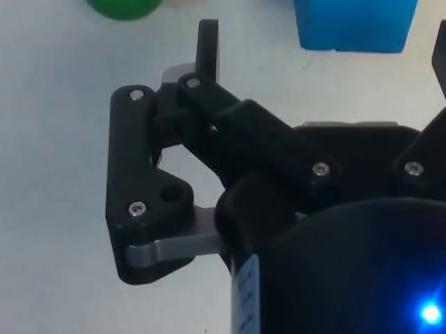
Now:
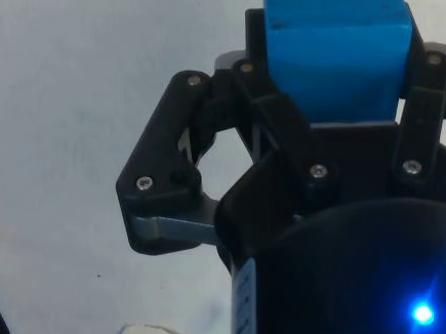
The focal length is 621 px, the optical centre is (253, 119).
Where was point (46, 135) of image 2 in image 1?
[28, 225]
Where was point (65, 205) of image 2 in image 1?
[43, 296]
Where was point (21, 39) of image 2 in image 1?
[6, 125]
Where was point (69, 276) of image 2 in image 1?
out of view
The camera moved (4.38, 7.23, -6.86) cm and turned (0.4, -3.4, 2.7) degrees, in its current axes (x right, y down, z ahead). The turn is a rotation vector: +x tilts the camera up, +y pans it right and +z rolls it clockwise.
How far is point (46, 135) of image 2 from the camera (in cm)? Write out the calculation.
In image 1: (28, 225)
Lens distortion: small
Without the rotation = (28, 225) rotated by (-0.4, 3.4, -2.7) degrees = (74, 237)
Disparity in y = 237 - 135 = 102 px
Pixels from centre = 237 - 119 = 118 px
Depth = (focal length × move down - pixels from centre × move ahead) / disparity = (621 × 7.23 - 118 × (-6.86)) / 102 = (4489.83 - (-809.48)) / 102 = 5299.31 / 102 = 52.0 cm
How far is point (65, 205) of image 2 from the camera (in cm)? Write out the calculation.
In image 1: (43, 296)
Lens distortion: small
Without the rotation = (43, 296) rotated by (-0.4, 3.4, -2.7) degrees = (91, 306)
Disparity in y = 306 - 205 = 101 px
Pixels from centre = 306 - 119 = 187 px
Depth = (focal length × move down - pixels from centre × move ahead) / disparity = (621 × 7.23 - 187 × (-6.86)) / 101 = (4489.83 - (-1282.82)) / 101 = 5772.65 / 101 = 57.2 cm
